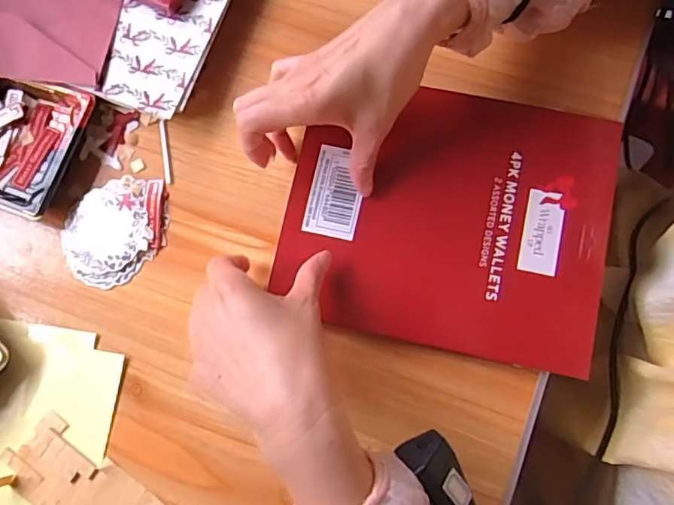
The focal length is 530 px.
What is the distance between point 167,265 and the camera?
1.398 ft

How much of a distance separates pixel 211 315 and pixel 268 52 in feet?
0.822

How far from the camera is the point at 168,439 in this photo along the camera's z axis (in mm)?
397

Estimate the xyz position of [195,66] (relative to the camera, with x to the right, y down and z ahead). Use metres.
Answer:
(-0.115, -0.152, 0.434)

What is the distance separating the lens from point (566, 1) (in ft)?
1.144

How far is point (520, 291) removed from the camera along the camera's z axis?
38.0 centimetres

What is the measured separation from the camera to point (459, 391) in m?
0.382

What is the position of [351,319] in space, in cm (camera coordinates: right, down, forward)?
(1.1, 4.9, 38.9)

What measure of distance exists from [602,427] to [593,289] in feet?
0.402

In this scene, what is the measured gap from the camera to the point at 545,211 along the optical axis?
1.279 feet

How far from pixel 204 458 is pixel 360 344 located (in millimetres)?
142

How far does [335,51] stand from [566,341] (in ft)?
0.833

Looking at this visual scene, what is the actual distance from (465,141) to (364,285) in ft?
0.435

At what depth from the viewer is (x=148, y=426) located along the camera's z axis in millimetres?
401

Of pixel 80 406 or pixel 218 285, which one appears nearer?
pixel 218 285

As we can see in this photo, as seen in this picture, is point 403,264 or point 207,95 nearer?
point 403,264

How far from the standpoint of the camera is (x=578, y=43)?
1.396 feet

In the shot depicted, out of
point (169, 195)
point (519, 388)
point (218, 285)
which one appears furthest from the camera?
point (169, 195)

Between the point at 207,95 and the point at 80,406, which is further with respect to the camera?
the point at 207,95

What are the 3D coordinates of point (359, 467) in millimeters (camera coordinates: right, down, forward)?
(12, 115, 284)

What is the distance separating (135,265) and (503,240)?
28.7 cm

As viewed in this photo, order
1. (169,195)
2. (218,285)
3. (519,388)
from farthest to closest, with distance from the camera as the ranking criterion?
(169,195) → (519,388) → (218,285)

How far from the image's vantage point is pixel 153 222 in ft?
1.416
